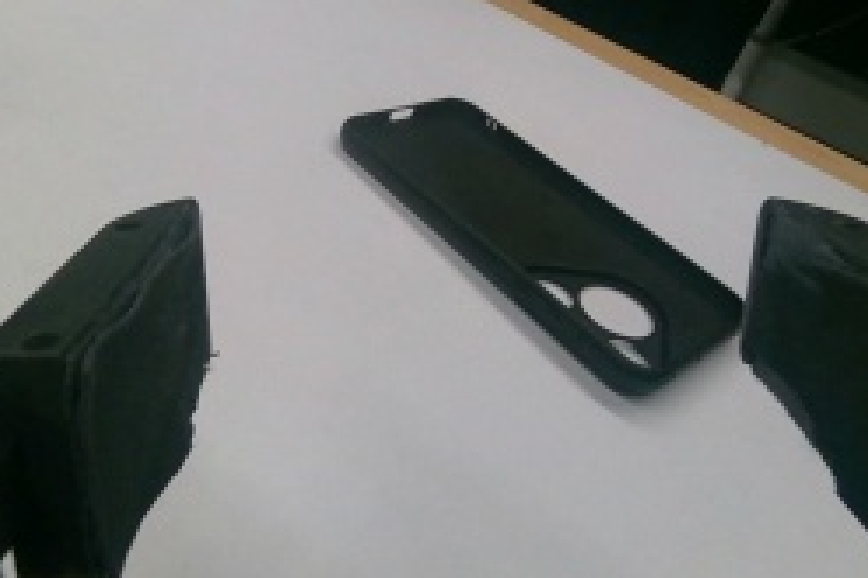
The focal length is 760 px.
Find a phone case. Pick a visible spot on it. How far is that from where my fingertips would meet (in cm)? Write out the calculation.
Where the fingertips would meet: at (467, 240), depth ≈ 11.2 cm
Phone case: at (537, 239), depth ≈ 29.8 cm
Ahead = object depth − fingertip depth = 29.8 − 11.2 = 18.6 cm
Right of the fingertips ≈ 4.2 cm
Down from the fingertips ≈ 1.1 cm
Distance = √(ahead² + right² + down²) = √(18.6² + 4.2² + 1.1²) = 19.1 cm
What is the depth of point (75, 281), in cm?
7.5
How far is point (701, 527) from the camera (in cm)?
21.0
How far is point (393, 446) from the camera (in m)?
0.207
